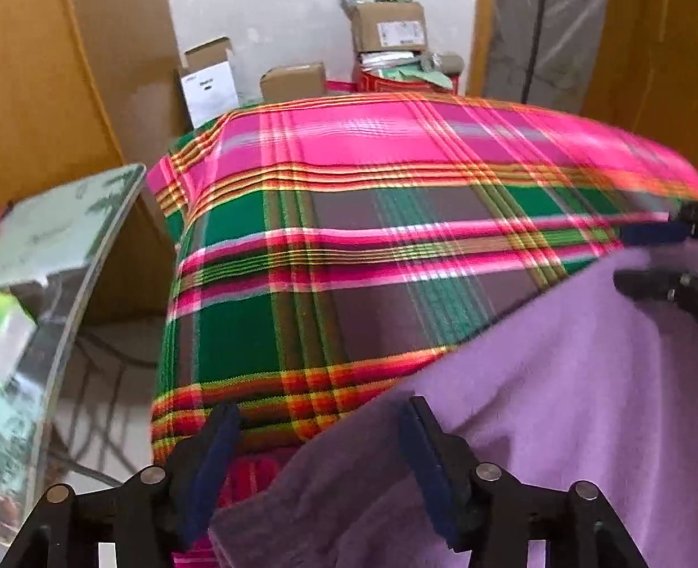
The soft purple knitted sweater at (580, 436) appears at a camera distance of 0.115 m.
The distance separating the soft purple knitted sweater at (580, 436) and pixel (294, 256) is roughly 0.159 m.
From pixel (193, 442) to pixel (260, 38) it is 1.163 m.
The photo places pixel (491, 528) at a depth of 0.054 m.
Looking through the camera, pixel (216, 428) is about 0.090 m away.
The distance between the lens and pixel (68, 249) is 0.377 m.
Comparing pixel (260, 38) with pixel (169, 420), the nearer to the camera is pixel (169, 420).
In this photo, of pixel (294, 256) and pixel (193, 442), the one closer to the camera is pixel (193, 442).
